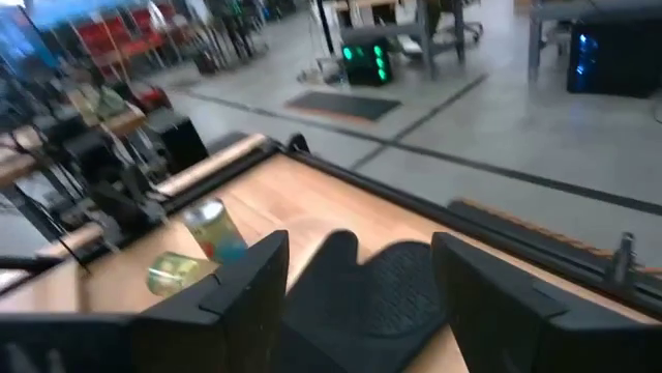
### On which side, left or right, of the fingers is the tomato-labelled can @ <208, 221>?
left

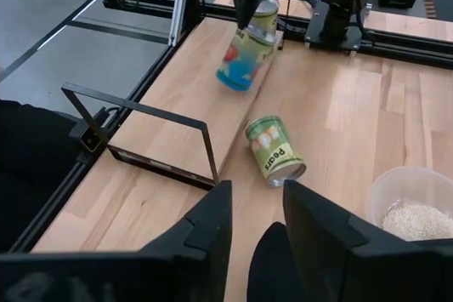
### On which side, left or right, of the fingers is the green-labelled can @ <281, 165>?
right

